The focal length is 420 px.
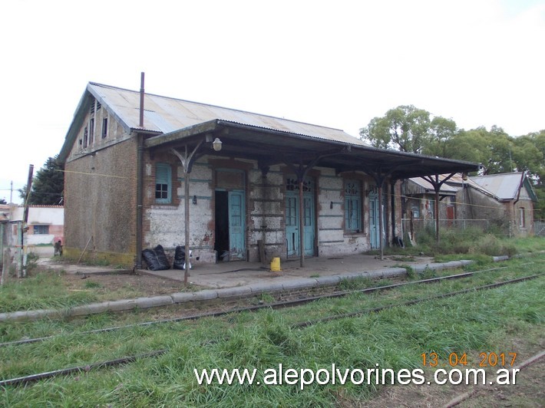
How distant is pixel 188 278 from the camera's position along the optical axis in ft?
32.4

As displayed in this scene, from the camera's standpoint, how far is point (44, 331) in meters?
5.96

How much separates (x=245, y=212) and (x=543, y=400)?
1050 centimetres

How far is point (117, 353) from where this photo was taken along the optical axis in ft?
16.2

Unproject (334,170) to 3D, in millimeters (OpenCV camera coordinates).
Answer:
(2413, -1304, 16594)

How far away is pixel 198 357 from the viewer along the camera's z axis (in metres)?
4.22

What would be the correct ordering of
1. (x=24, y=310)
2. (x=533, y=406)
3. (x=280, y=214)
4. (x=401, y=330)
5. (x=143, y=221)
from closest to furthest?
(x=533, y=406), (x=401, y=330), (x=24, y=310), (x=143, y=221), (x=280, y=214)

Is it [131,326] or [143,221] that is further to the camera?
[143,221]

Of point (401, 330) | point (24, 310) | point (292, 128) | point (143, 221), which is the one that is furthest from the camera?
point (292, 128)

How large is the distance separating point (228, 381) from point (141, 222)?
841cm

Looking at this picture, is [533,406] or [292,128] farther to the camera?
[292,128]

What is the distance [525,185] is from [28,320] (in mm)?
32370

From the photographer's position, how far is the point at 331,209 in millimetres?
16359

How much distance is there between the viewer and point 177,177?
1224 centimetres

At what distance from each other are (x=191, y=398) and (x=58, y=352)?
8.33ft

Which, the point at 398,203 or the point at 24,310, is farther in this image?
the point at 398,203

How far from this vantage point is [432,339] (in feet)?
17.2

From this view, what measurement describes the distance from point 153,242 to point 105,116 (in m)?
5.11

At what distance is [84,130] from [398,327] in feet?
46.5

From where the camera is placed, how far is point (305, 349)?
4504 millimetres

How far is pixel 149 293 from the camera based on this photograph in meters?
8.23

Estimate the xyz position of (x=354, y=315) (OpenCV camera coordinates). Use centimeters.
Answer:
(130, 178, 678)

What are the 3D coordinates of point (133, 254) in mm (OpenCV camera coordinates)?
(-3755, 1363, 11516)
